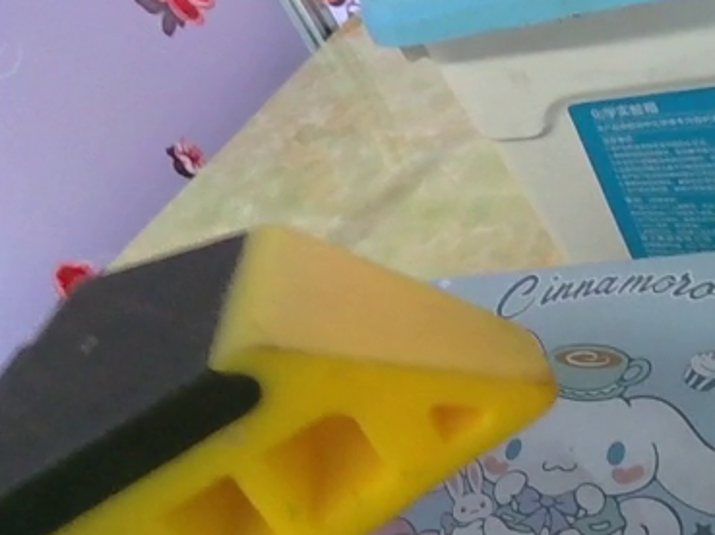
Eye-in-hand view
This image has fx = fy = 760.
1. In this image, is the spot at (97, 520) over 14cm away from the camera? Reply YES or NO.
NO.
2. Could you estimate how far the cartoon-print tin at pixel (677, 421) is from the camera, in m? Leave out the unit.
0.219
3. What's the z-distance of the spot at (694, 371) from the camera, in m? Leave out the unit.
0.228
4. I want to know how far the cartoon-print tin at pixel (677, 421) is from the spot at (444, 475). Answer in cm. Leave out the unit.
16.7
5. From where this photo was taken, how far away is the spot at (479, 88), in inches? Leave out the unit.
12.0
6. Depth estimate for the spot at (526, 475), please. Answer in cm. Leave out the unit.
23.4
